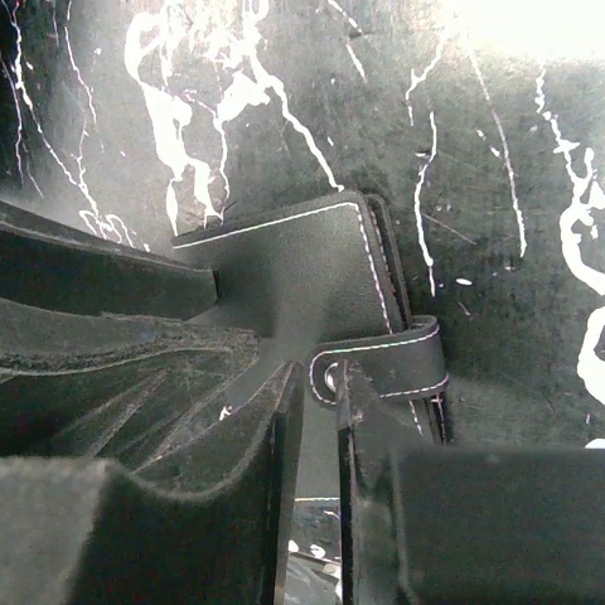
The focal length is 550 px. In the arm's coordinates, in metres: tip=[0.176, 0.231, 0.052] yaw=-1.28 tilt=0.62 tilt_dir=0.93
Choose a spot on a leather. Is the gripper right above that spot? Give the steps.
Leather: at (401, 358)
Where the gripper would land: (348, 338)
Offset right in the image: about 0.018 m
Offset up in the image: about -0.003 m
Image right, in the arm's axes = (cos(yaw), sin(yaw)) = (cos(-1.28), sin(-1.28)) = (0.287, -0.958)
Image up, in the arm's axes = (-sin(yaw), cos(yaw)) = (0.958, 0.287)
Move = offset right * image right + offset up * image up = 0.018 * (0.287, -0.958) + (-0.003) * (0.958, 0.287) = (0.002, -0.018) m
New position = tip + move = (0.176, 0.231) + (0.002, -0.018) = (0.178, 0.213) m
Distance to move = sqrt(0.002^2 + (-0.018)^2) = 0.018 m
Lined up (within 0.02 m)? 0.018 < 0.02, so yes
